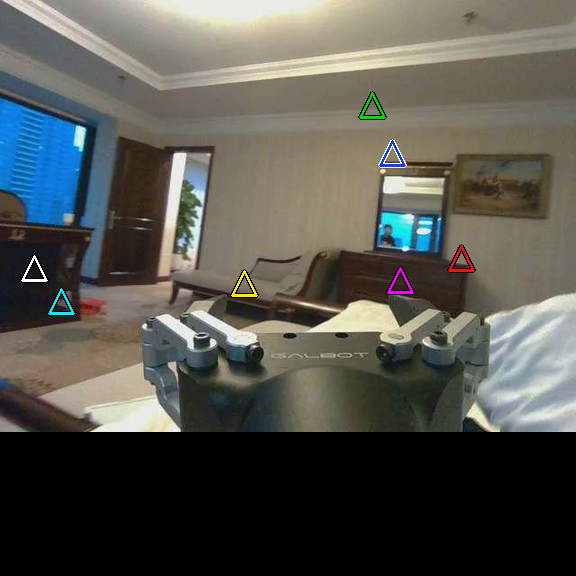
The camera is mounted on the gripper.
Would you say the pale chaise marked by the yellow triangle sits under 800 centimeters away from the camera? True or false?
true
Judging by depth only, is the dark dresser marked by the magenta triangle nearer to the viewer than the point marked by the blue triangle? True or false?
true
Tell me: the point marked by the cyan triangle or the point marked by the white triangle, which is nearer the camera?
the point marked by the white triangle
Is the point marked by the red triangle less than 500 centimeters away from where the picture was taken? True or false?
true
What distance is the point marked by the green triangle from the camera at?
~382 centimeters
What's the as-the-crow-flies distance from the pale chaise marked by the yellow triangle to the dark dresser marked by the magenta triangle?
~157 centimeters
